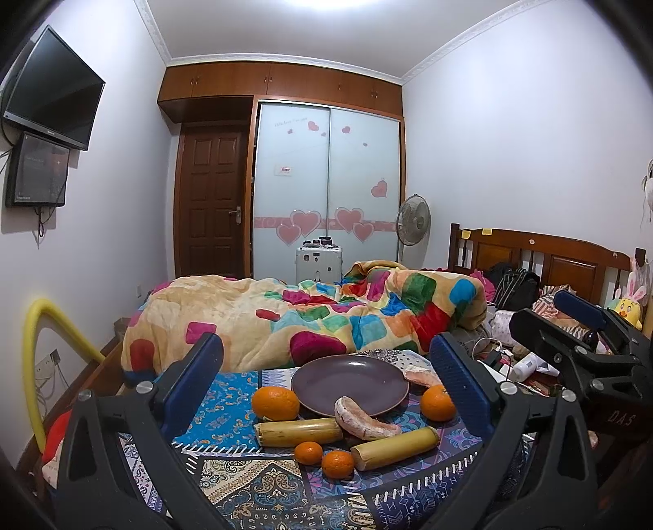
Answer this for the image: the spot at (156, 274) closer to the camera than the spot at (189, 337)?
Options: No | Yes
No
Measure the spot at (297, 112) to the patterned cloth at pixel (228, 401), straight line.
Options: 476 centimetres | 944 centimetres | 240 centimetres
240 centimetres
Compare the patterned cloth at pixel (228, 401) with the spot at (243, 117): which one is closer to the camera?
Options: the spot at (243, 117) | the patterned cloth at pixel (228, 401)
the patterned cloth at pixel (228, 401)
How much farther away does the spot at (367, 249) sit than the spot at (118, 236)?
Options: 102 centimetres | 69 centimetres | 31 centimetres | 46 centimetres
102 centimetres
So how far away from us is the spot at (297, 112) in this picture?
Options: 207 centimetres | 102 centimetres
207 centimetres
